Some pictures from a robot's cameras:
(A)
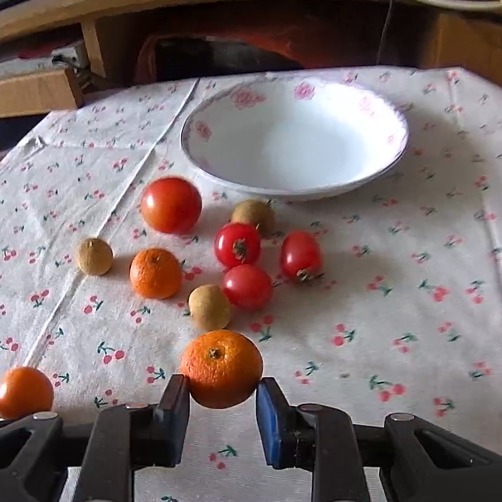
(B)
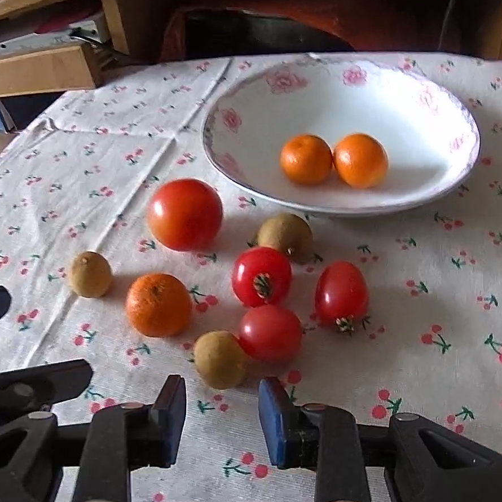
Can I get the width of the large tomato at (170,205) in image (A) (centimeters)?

Approximately 4 centimetres.

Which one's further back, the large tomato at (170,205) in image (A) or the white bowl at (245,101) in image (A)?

The white bowl.

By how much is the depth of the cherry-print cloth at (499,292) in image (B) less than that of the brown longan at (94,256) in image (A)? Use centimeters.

8 centimetres.

